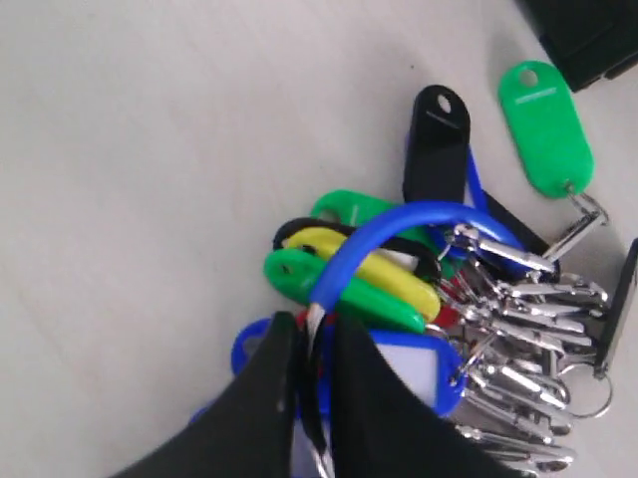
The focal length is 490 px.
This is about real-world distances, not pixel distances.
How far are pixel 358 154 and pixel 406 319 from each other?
0.057 meters

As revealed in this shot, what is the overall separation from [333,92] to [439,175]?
4.5 cm

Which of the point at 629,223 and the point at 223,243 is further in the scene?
the point at 629,223

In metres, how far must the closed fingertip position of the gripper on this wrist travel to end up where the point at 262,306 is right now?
0.029

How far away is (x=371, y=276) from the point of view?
0.426 ft

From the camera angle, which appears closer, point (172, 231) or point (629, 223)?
point (172, 231)

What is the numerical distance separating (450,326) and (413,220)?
0.122ft

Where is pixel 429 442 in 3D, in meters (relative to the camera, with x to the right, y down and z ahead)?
(0.015, 0.031, 0.067)

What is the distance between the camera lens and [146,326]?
13.6 centimetres

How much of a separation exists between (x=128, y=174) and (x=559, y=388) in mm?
141

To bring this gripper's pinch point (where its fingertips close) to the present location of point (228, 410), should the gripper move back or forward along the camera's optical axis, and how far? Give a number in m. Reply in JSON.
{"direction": "back", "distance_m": 0.045}

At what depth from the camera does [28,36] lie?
144 millimetres

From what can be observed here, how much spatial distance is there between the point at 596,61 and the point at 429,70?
0.176 feet

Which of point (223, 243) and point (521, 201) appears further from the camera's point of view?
point (521, 201)

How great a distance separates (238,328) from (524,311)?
8.4cm

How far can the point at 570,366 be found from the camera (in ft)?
0.506

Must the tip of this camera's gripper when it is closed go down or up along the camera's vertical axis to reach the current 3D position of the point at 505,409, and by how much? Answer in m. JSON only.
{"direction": "down", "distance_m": 0.024}

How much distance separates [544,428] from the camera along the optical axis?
0.144 metres

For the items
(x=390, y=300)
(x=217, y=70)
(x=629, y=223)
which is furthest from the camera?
(x=629, y=223)

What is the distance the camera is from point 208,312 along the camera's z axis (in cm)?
14.0

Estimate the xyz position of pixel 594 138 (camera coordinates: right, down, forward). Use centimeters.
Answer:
(10.1, -2.9, 18.1)

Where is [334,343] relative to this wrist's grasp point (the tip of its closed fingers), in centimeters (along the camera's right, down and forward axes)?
(0.4, -0.6, -2.0)

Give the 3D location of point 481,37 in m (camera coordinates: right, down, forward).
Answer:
(0.059, -0.065, 0.178)

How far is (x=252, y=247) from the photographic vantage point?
0.146m

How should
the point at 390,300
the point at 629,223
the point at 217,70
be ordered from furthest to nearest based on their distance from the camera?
1. the point at 629,223
2. the point at 217,70
3. the point at 390,300

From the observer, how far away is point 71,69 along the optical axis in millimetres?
145

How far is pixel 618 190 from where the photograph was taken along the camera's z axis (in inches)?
7.03
